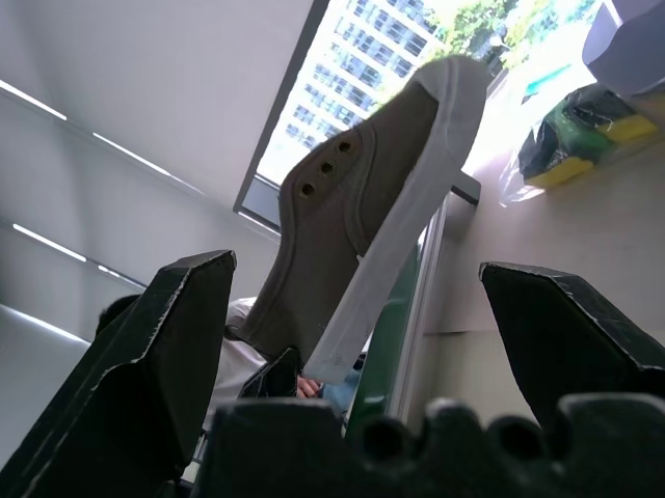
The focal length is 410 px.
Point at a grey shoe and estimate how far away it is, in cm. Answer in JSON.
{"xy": [358, 201], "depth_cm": 17.1}
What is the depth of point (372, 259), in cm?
16.0
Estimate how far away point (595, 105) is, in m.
0.368
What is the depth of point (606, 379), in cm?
6.3
